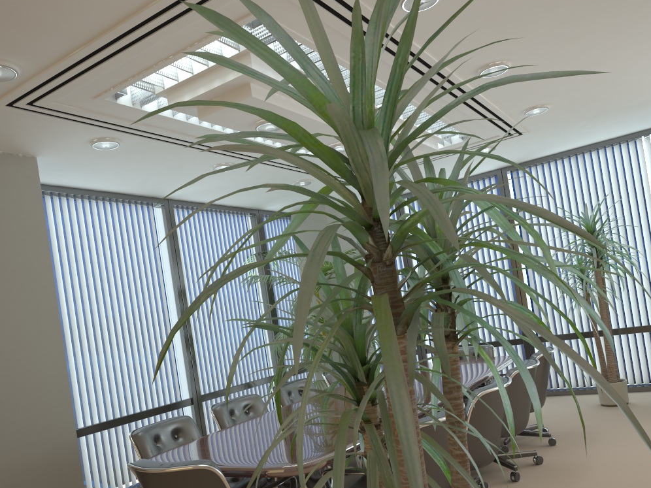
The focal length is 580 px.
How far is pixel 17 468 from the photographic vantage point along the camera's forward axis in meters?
3.94

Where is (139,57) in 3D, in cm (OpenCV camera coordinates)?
(-104, -103, 334)

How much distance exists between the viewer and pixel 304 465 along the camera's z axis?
9.10ft

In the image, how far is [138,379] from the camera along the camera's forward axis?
5861 mm

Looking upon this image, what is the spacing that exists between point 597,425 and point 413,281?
5274 mm

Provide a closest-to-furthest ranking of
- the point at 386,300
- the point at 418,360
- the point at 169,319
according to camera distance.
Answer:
the point at 386,300, the point at 169,319, the point at 418,360

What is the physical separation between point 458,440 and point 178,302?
573 centimetres

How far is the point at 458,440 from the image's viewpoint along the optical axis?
3.35ft

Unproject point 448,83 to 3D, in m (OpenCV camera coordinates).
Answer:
(0.91, -1.18, 4.43)

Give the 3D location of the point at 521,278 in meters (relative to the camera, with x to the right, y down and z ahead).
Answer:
(2.57, 0.46, 7.54)

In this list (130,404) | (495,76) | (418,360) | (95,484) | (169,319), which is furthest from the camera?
(418,360)

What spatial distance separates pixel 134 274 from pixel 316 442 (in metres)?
3.67

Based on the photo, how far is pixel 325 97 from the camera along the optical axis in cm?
90

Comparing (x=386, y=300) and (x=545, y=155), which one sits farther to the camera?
(x=545, y=155)

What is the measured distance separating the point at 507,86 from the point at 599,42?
29.2 inches

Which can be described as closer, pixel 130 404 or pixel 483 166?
pixel 130 404

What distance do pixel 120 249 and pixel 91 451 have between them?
6.73 feet

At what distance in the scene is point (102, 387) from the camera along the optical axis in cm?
555

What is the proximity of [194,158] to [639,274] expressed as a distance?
531 centimetres

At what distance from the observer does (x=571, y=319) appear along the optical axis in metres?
7.28

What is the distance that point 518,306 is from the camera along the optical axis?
48.7 inches

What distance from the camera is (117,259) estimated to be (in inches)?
238
